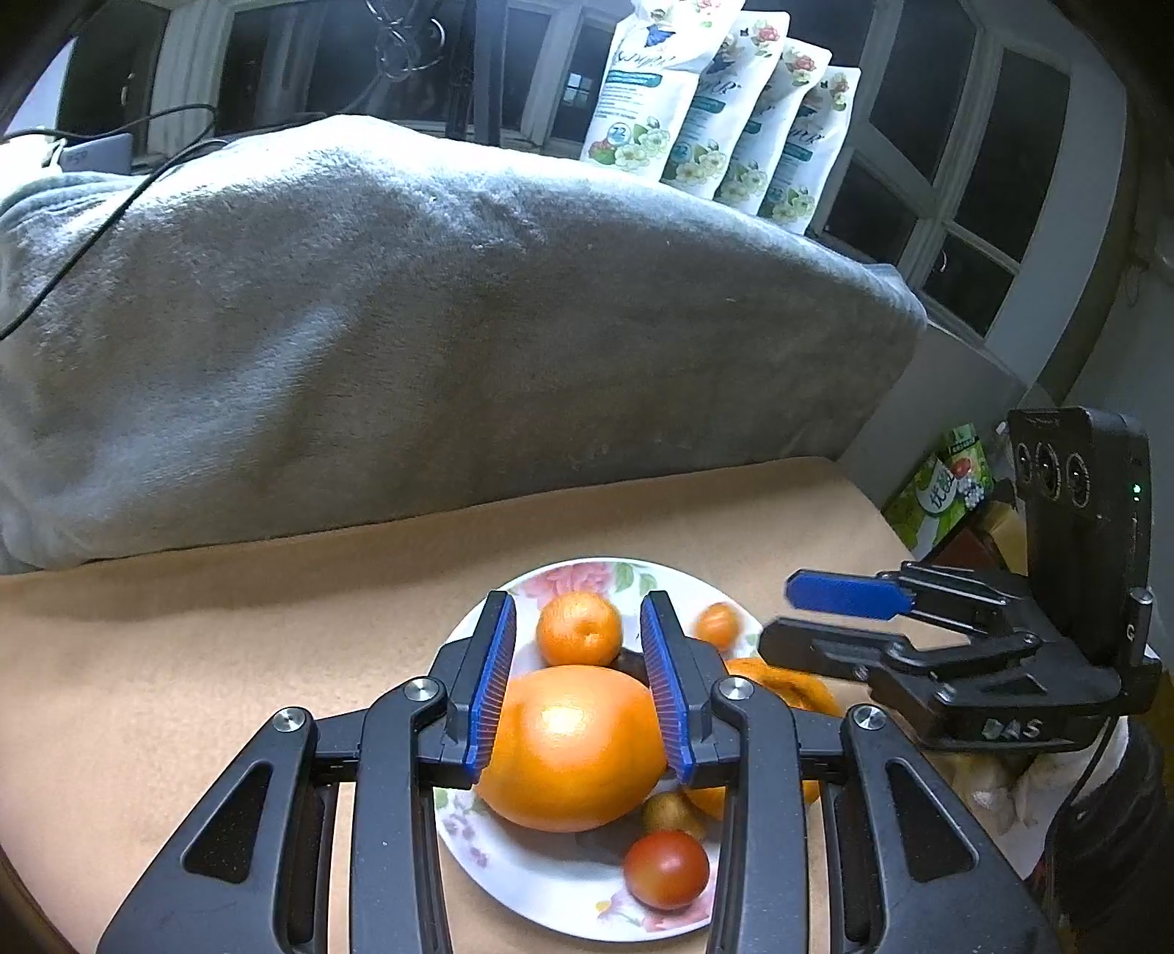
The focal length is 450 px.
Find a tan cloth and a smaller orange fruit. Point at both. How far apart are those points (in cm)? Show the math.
Tan cloth: pixel (230, 630), depth ≈ 16.4 cm
Smaller orange fruit: pixel (580, 630), depth ≈ 17.8 cm
Difference across the image ≈ 17.2 cm
Depth difference = 17.8 − 16.4 = 1.4 cm
Distance = √(difference across the image² + depth difference²) = √(17.2² + 1.4²) = 17.3 cm
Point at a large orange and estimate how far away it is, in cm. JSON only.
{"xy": [577, 759], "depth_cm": 12.1}
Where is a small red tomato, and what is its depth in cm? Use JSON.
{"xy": [666, 866], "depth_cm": 11.4}
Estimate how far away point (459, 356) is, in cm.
16.7
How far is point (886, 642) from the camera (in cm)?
11.4
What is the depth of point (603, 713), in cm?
13.3
